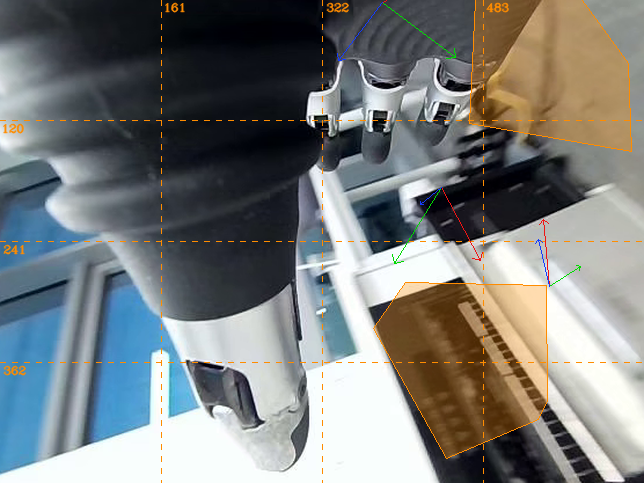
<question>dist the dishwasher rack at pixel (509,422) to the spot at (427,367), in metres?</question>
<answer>0.175</answer>
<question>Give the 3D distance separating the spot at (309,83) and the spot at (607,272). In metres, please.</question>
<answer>0.531</answer>
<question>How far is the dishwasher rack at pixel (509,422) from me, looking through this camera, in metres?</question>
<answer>0.650</answer>
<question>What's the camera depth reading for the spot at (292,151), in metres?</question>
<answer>0.065</answer>
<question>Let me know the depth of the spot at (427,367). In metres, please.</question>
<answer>0.741</answer>
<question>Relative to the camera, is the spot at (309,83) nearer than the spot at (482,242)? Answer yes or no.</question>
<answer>Yes.</answer>
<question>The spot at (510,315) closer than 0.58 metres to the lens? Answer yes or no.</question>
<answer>Yes.</answer>
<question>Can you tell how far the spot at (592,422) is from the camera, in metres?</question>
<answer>0.344</answer>
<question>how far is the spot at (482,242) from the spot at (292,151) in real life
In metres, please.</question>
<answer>0.508</answer>
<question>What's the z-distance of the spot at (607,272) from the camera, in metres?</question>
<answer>0.442</answer>
